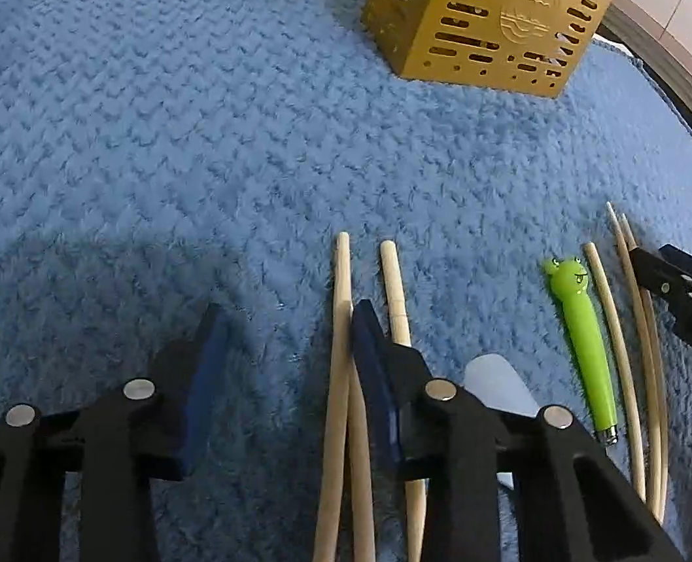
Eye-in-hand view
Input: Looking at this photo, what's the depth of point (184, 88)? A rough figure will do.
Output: 17 cm from the camera.
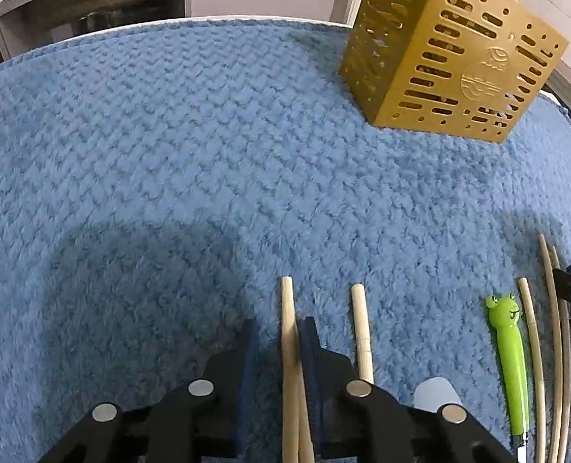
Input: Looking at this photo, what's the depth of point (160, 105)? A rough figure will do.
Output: 19 cm from the camera.
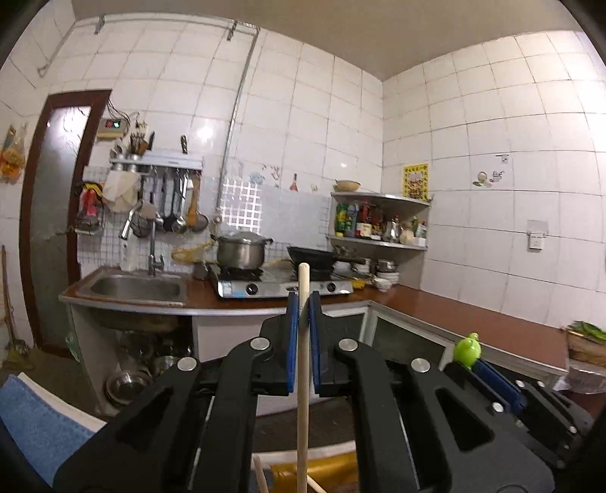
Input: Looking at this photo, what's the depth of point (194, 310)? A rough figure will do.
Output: 80 cm from the camera.
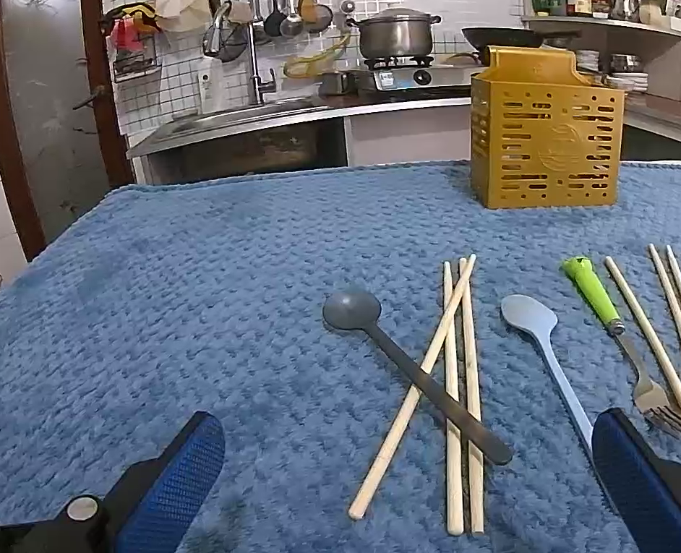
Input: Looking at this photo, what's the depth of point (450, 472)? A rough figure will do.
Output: 17 cm from the camera.
